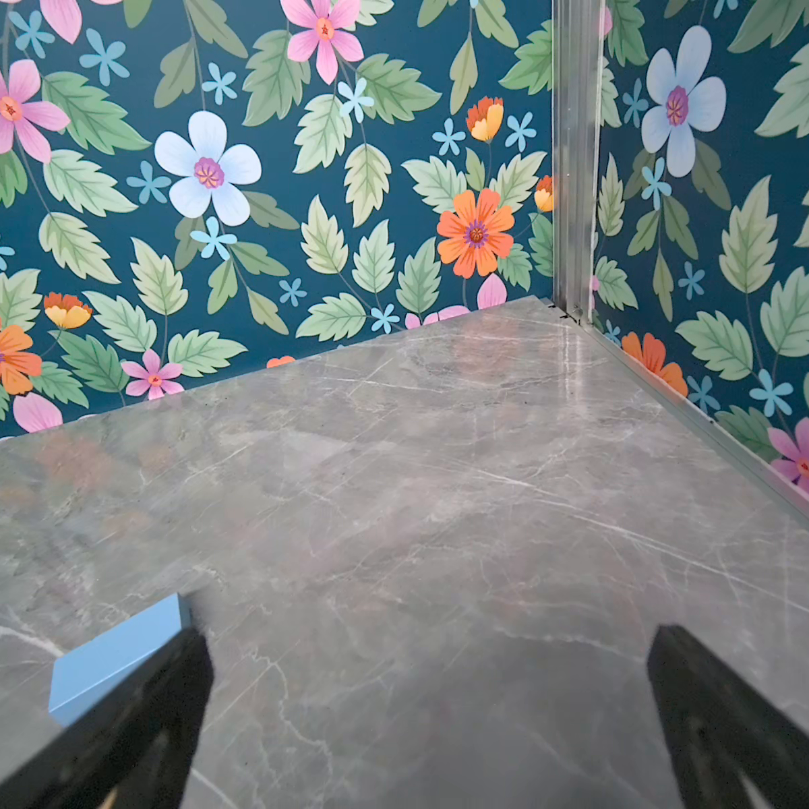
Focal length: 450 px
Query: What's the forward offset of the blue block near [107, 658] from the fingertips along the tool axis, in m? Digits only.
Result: 0.085
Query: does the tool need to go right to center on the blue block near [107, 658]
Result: No.
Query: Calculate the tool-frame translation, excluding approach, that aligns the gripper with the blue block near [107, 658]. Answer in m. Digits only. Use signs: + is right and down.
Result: -0.155, 0.122
